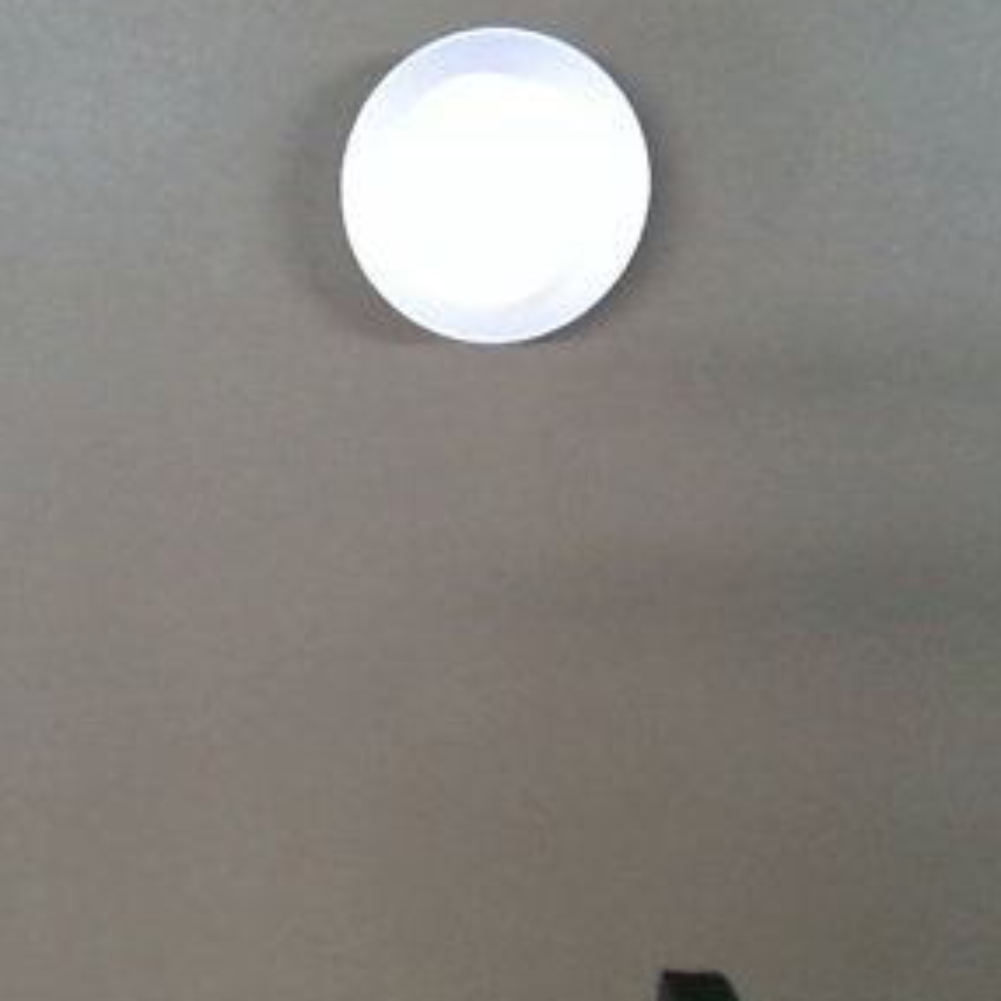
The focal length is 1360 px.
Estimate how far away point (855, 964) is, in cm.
63.7
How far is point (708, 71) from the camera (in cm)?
55.7
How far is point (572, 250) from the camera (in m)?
0.56
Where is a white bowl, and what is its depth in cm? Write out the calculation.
Location: (498, 162)
Edge pixels: (497, 29), (497, 341)
Size in the image = 341 - 29 = 312 px
Physical size ≈ 12.4 cm
Distance from the camera = focal length × physical size / size in the image = 1360 × 12.4 / 312 = 54.1 cm
